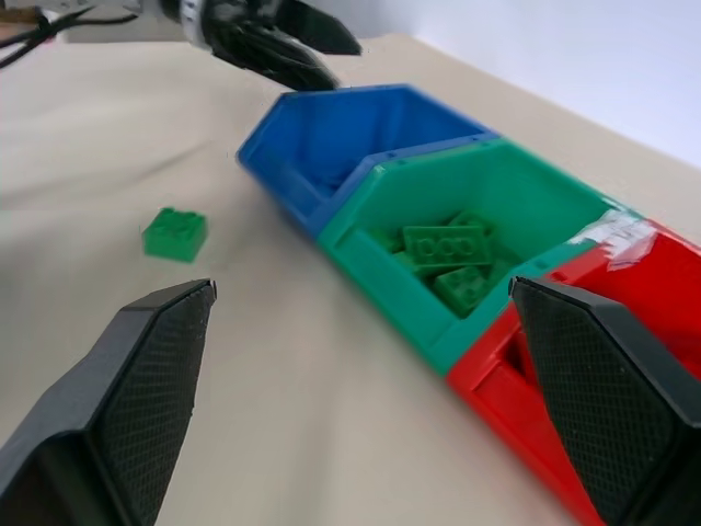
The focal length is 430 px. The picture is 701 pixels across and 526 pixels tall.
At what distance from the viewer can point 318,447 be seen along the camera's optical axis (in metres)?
0.211

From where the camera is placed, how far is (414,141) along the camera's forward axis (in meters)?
0.400

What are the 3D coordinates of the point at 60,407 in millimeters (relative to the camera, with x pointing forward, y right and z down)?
(56, -37, 19)

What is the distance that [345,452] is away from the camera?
8.31 inches

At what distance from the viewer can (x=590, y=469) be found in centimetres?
7.2

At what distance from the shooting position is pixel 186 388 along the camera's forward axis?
3.22 inches

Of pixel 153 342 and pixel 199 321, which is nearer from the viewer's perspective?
pixel 153 342

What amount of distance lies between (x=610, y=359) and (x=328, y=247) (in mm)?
221

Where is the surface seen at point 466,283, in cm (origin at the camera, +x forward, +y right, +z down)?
(29.1, 8.1, 1.5)

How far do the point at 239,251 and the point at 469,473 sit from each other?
201 mm

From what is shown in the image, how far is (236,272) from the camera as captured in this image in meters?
0.292

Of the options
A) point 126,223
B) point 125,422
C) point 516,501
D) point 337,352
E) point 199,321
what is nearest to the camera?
point 125,422

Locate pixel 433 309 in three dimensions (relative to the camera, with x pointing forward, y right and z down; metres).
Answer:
(0.239, 0.049, 0.027)

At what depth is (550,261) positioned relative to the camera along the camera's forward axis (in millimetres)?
233

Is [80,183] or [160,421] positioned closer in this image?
[160,421]

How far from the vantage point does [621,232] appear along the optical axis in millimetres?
267

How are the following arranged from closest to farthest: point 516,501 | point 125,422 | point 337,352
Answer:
point 125,422, point 516,501, point 337,352

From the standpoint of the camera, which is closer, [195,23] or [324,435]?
[324,435]

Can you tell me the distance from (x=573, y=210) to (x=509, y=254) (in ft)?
0.179

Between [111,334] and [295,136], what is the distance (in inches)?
12.22

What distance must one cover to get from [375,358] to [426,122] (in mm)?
231

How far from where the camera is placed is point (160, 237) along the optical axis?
28.3 centimetres

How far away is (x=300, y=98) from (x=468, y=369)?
0.790ft
